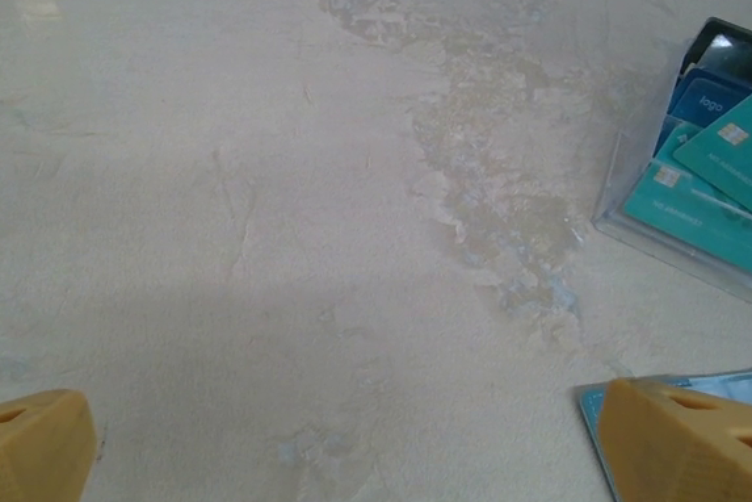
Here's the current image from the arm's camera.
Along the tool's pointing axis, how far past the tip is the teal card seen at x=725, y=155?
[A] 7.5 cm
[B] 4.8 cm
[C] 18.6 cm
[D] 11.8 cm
[C] 18.6 cm
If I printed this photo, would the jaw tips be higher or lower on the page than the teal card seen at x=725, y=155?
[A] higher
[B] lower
[B] lower
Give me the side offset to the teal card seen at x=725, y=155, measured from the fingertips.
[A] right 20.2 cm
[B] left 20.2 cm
[A] right 20.2 cm
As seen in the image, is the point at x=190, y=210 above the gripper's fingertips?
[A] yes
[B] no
[A] yes
